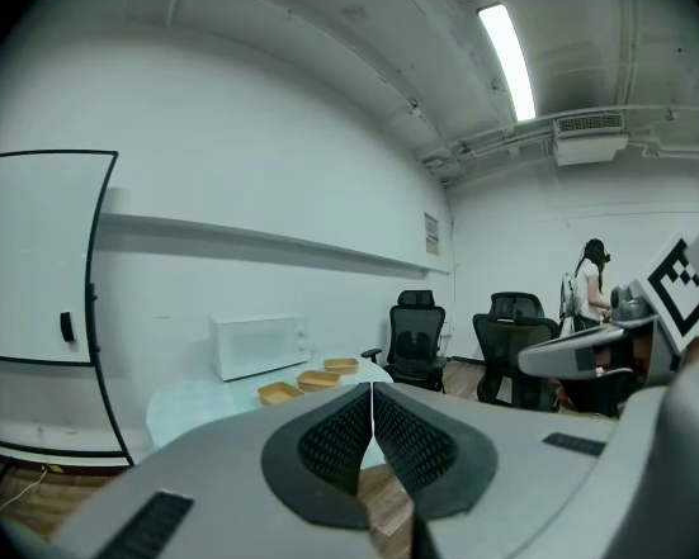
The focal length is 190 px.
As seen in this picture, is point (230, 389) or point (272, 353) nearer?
point (230, 389)

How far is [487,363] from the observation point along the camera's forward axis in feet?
3.223

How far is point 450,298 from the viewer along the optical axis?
2.735 m

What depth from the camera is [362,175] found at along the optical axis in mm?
1644

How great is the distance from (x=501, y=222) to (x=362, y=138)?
7.343 ft

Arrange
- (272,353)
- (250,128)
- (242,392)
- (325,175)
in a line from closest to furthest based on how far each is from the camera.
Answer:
(242,392) → (272,353) → (250,128) → (325,175)

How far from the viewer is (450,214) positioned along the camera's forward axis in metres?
2.884

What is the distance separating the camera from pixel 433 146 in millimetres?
2138

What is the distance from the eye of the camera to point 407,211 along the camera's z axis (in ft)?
6.840

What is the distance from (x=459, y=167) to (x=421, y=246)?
1.577m

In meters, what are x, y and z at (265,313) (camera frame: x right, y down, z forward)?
(-0.548, 0.218, 1.199)

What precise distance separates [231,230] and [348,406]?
119.7cm

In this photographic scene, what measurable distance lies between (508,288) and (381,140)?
251.6cm

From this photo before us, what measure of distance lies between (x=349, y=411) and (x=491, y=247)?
3.136 meters

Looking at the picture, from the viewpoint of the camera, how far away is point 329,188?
1.401 meters

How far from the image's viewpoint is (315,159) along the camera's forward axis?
1328 mm

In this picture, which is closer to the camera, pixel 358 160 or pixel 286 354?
pixel 286 354

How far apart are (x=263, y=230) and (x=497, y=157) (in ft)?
11.016

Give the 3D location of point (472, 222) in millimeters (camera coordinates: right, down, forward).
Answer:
(1911, -929, 2611)

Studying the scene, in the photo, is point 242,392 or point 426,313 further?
point 426,313

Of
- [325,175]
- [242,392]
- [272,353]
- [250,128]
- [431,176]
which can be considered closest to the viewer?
[242,392]

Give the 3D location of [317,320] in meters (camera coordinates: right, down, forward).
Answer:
(-0.245, 0.309, 1.441)

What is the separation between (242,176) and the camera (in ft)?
3.283
